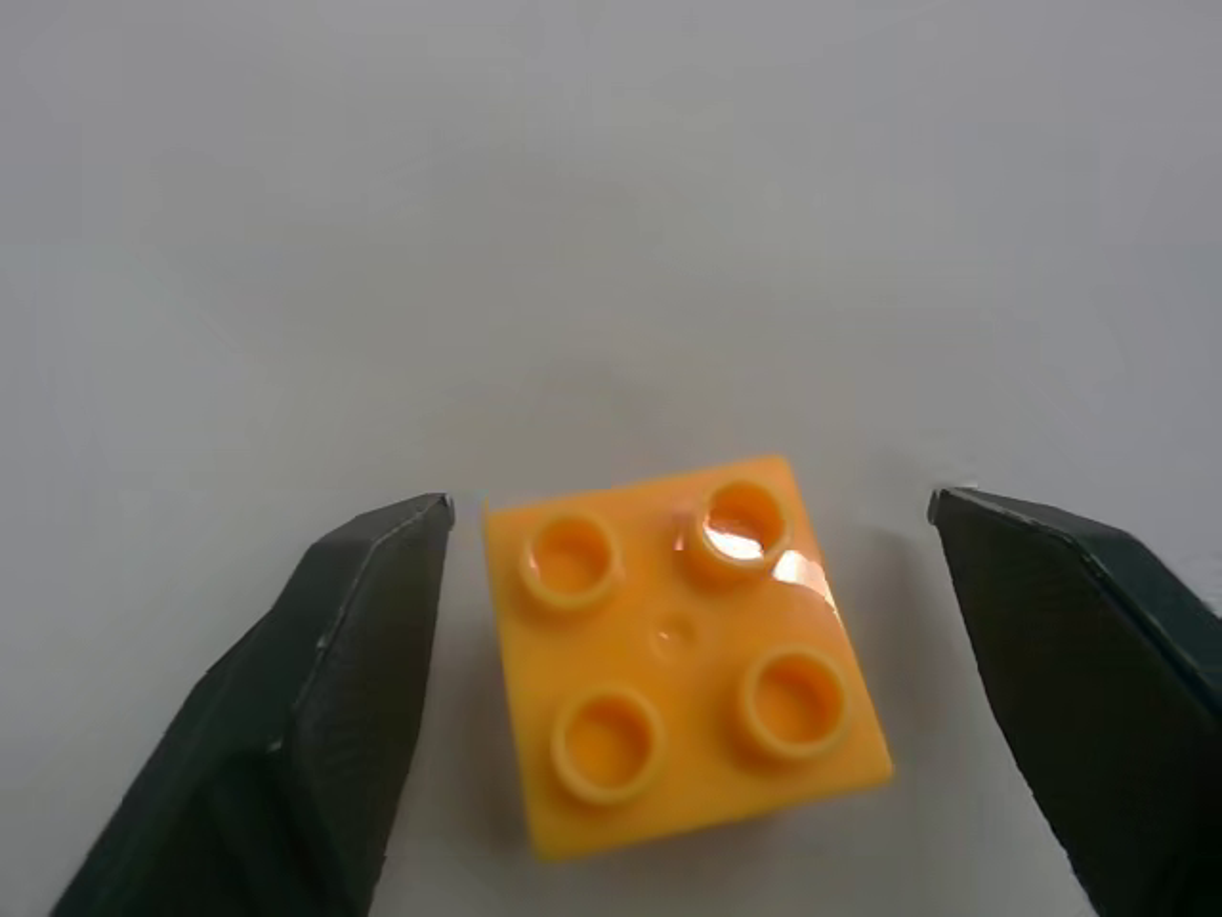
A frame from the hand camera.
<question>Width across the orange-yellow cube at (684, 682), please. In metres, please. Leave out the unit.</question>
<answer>0.036</answer>
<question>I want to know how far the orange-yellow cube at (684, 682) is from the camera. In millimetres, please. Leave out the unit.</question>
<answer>77</answer>
